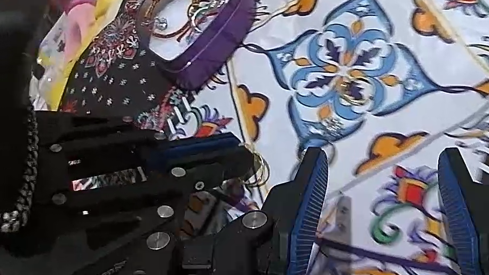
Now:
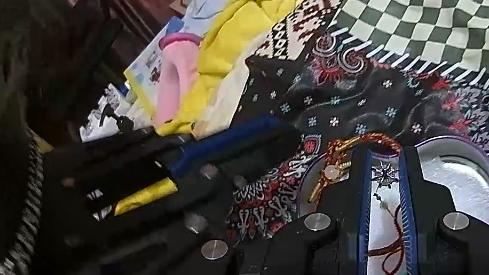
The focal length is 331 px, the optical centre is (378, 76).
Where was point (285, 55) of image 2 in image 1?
out of view
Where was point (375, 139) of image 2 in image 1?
out of view
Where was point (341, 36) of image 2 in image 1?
out of view
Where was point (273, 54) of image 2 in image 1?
out of view
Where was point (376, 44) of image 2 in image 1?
out of view
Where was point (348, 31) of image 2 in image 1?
out of view
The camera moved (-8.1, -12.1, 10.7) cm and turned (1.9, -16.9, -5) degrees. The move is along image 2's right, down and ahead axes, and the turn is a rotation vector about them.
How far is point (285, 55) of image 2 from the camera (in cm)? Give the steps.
In image 1: out of view, so can't triangulate
Depth by eye ≈ 26.4 cm
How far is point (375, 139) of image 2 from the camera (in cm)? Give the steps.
In image 1: out of view, so can't triangulate
Depth by eye ≈ 15.9 cm
